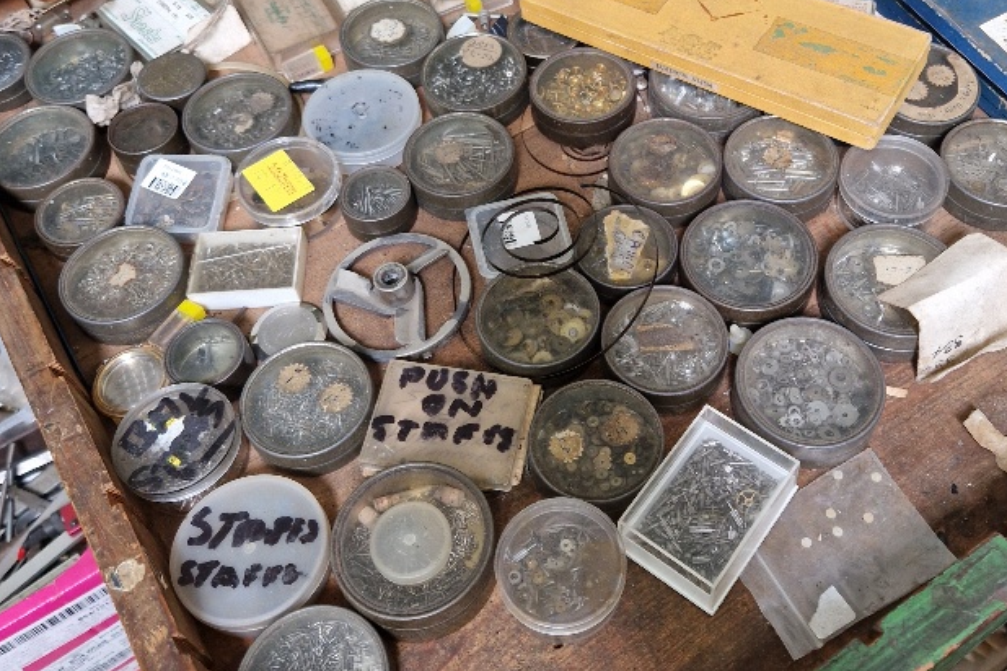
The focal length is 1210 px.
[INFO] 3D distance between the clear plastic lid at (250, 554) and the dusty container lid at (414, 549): 0.043 m
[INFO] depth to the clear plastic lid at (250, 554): 0.308 m
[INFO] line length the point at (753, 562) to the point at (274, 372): 0.141 m
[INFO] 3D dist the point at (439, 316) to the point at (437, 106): 0.075 m
